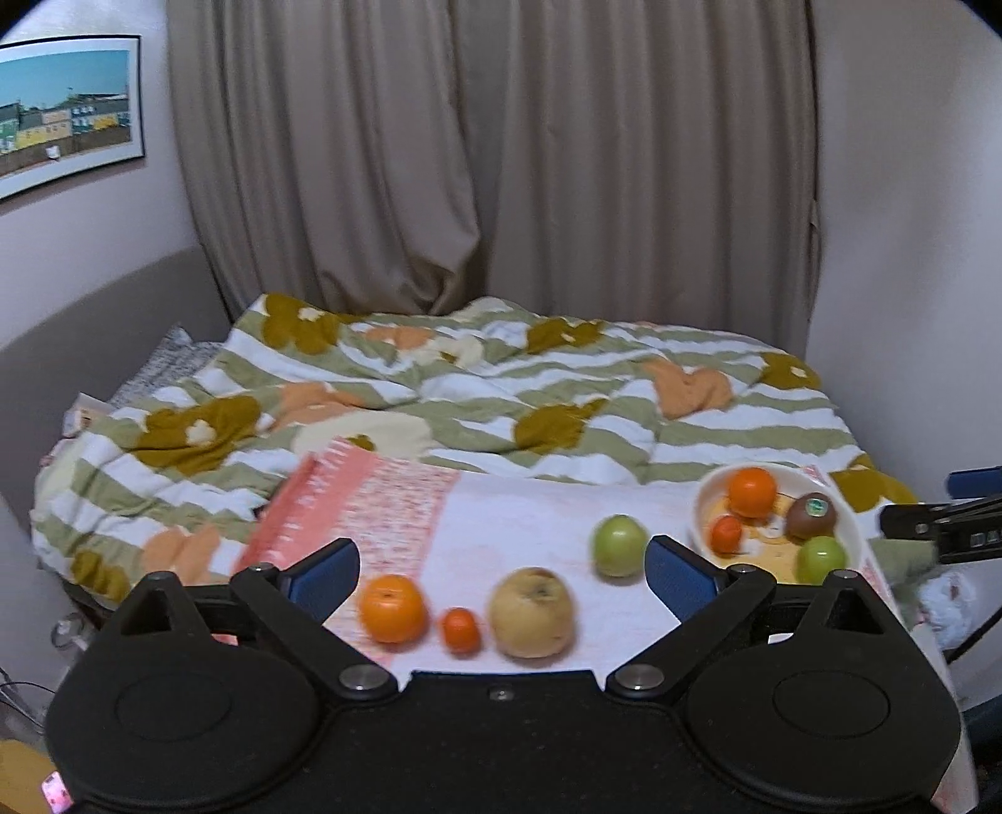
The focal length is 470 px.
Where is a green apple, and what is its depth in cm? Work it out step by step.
Location: (620, 538)
Opposite edges: (611, 576), (625, 515)
Apparent size = sqrt((625 - 611)**2 + (576 - 515)**2) = 63 px
Physical size ~ 5.6 cm
Distance from the camera = focal length * physical size / apparent size = 470 * 5.6 / 63 = 41.8 cm
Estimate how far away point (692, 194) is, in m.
1.230
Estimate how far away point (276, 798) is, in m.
0.036
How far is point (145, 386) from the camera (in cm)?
104.4
